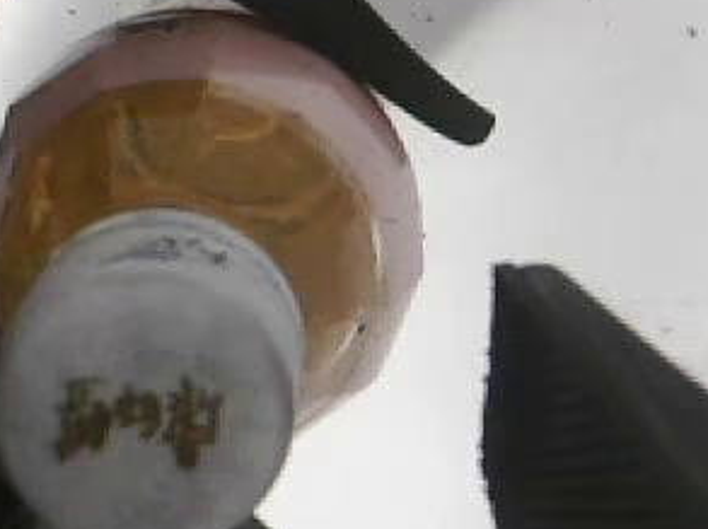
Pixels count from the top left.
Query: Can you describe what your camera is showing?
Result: A faceted, amber-and-pinkish bottle with a whitish cap is seen from above on a white surface, with black gripper fingers around it.
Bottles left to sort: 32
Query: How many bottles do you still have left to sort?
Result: I have 32 bottles left to sort.
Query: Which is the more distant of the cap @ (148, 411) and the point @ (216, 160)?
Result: The point @ (216, 160).
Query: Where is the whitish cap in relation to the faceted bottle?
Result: On top of the bottle
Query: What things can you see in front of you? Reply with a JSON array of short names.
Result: ["faceted bottle with amber contents", "whitish round cap with gold-brown markings", "black gripper fingers", "white surface"]
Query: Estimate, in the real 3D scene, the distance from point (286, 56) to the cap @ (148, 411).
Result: 6.2 cm.
